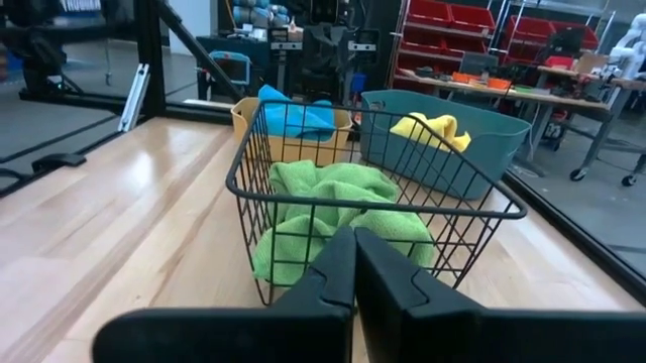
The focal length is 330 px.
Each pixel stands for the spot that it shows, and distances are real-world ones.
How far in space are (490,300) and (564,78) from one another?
3958 mm

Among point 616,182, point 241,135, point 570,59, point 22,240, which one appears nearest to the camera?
point 22,240

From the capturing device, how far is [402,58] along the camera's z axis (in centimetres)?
380.0

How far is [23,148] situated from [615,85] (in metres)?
4.574

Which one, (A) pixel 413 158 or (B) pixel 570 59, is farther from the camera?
(B) pixel 570 59

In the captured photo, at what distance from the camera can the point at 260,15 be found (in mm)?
2346

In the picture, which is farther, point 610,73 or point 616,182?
point 616,182

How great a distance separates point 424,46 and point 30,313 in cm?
408.3

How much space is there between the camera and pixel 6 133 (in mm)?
2352

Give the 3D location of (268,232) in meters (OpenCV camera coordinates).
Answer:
(-0.046, 0.041, 0.269)

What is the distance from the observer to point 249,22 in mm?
2368

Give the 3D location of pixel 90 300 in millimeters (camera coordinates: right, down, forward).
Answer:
(-190, 96, 262)

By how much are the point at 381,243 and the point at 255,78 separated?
2.615 m

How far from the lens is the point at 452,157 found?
0.487m

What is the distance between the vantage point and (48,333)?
0.234 meters

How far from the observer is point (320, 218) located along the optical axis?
317 mm

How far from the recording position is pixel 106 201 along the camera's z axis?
1.285ft

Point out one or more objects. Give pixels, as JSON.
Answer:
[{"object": "wire basket", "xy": [373, 197]}]
